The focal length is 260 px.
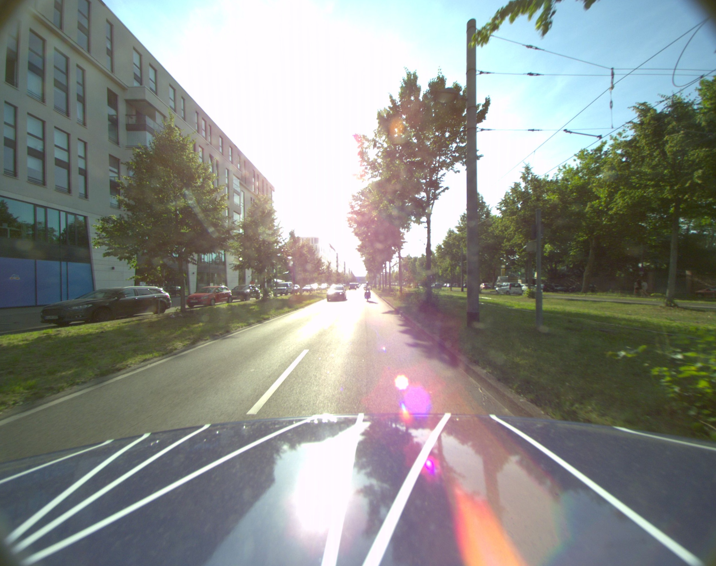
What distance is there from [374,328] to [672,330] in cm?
941

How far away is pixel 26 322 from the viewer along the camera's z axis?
1197cm

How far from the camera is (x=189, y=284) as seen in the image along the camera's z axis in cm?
3230

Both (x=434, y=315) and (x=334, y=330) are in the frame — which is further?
(x=434, y=315)

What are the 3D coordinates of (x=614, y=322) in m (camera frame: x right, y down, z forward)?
(9.25, 1.43, 9.09)

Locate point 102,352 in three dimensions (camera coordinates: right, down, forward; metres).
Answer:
(-6.38, 1.74, 6.45)

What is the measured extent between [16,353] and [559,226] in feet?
86.9

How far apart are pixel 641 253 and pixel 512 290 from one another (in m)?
23.0

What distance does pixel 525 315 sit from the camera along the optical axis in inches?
477

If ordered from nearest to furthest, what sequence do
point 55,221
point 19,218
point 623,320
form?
point 623,320
point 55,221
point 19,218

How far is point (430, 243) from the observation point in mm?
11700

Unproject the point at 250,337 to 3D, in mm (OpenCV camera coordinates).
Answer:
(-3520, 1798, 8434)

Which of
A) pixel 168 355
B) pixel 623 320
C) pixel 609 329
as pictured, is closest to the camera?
pixel 168 355

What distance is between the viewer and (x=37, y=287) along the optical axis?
17500mm

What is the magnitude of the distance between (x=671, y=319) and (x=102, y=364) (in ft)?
62.4

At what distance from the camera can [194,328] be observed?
33.3 feet

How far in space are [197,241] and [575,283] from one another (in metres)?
59.4

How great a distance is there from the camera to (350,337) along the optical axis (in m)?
8.04

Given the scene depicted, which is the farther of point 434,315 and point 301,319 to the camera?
point 301,319

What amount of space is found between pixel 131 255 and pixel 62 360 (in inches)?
223

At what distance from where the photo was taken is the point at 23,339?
7.71m

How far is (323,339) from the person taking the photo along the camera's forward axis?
7.90m

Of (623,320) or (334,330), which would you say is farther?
(623,320)
